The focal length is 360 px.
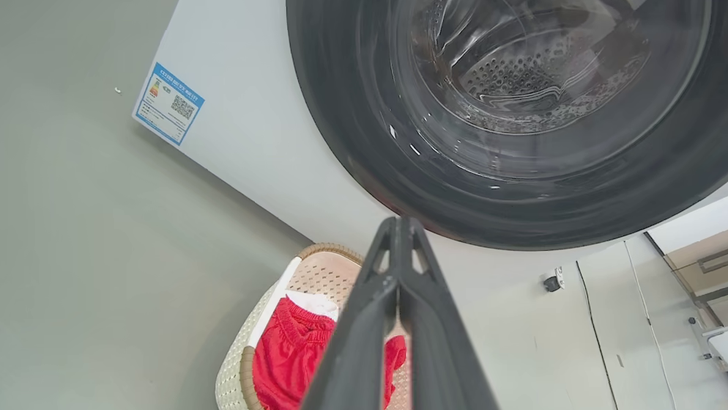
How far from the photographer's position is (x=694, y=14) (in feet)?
0.931

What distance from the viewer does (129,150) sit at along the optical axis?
1.689 ft

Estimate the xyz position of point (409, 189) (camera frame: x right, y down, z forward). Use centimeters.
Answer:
(5.8, -1.9, 45.0)

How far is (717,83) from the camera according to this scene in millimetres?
299

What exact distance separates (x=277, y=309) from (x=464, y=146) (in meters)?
0.317

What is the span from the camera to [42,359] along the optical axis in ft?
1.171

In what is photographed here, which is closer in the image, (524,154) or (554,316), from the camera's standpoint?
(524,154)

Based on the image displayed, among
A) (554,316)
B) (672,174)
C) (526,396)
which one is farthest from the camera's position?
(554,316)

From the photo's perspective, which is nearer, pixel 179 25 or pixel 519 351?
pixel 179 25

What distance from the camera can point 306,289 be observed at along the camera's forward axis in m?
0.539

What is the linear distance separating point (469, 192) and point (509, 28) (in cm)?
18.9

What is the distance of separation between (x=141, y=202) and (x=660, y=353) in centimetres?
278.8

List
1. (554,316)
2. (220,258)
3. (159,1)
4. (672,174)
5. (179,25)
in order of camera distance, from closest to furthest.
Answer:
(672,174)
(179,25)
(220,258)
(159,1)
(554,316)

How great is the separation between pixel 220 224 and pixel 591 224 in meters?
0.515

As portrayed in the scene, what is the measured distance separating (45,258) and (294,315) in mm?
284

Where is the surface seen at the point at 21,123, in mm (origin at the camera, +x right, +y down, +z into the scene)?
(-406, -97, 442)

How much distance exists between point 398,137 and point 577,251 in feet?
0.980

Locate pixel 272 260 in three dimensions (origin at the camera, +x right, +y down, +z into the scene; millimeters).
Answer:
(-143, 89, 582)

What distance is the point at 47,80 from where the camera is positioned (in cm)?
48.5

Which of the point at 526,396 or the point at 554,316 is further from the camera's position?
the point at 554,316

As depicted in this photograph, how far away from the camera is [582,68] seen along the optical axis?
1.217 ft

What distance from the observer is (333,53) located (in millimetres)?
374

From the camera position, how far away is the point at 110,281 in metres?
0.428
